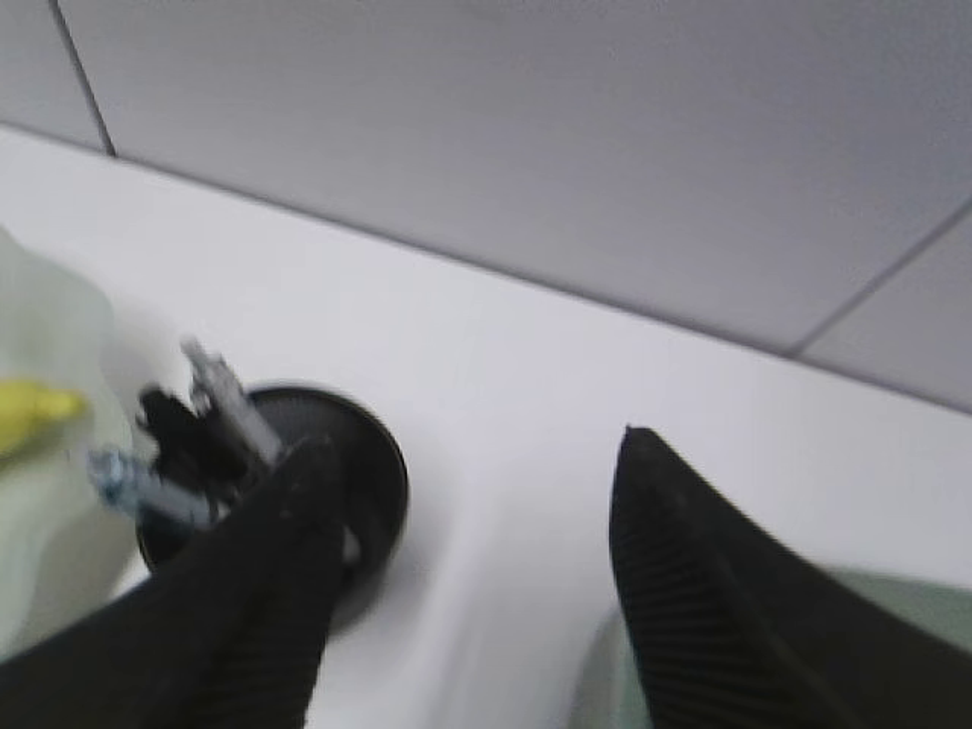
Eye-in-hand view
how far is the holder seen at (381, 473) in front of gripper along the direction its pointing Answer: About 10.9 cm, forward only.
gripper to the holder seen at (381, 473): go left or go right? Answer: The answer is left.
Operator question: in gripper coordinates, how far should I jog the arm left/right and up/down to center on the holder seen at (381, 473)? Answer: It's 3.2 cm to the left and 7.1 cm down.
